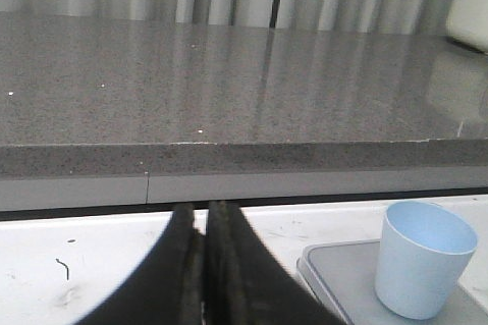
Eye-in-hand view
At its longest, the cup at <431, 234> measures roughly 10 cm.
